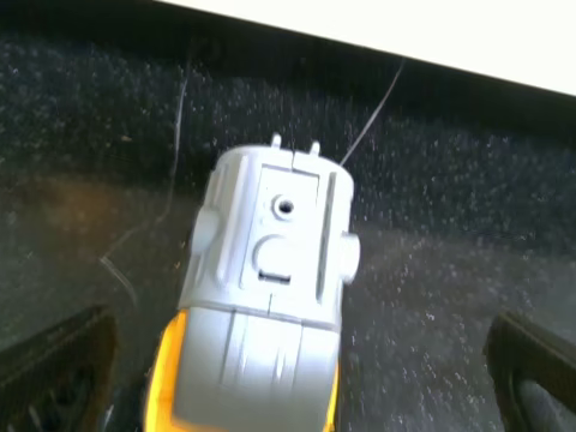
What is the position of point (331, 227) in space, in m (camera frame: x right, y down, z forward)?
(0.013, 0.003, 0.115)

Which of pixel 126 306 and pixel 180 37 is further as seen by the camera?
pixel 180 37

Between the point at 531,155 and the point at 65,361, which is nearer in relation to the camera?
the point at 65,361

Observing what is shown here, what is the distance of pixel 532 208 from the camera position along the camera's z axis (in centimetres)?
22.4

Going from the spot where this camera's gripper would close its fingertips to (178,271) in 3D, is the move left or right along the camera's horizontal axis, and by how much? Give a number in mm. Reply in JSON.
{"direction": "left", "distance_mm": 47}

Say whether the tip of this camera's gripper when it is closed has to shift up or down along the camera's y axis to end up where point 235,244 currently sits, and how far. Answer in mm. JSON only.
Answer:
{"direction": "up", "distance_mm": 28}

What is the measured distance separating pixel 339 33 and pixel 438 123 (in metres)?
0.132

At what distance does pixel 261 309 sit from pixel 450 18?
0.107 metres

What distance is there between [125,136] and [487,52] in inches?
6.38

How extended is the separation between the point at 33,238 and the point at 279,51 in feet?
0.552

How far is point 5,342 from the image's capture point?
14.8cm

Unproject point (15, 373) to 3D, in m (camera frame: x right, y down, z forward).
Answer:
(-0.050, 0.029, 0.070)

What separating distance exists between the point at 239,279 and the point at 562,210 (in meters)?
0.212

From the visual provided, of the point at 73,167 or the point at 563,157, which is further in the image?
the point at 563,157

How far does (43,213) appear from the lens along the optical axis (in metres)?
0.170

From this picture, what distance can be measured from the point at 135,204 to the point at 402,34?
5.22 inches

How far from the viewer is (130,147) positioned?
0.628 feet

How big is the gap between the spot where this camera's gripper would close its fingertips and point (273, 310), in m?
0.013

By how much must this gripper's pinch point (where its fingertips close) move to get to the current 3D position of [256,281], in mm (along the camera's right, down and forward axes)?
(-6, -18, 9)

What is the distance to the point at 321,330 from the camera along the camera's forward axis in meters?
0.103

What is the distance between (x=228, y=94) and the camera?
0.709 ft

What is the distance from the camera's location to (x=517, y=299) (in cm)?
19.9

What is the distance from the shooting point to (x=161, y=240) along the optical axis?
176 mm

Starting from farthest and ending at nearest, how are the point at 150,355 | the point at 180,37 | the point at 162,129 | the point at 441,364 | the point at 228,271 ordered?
the point at 180,37, the point at 162,129, the point at 441,364, the point at 150,355, the point at 228,271

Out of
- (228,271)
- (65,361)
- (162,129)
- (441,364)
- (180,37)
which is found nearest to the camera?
(65,361)

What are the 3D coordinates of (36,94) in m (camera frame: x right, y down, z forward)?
(-0.128, -0.062, 0.194)

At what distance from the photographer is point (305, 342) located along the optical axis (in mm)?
101
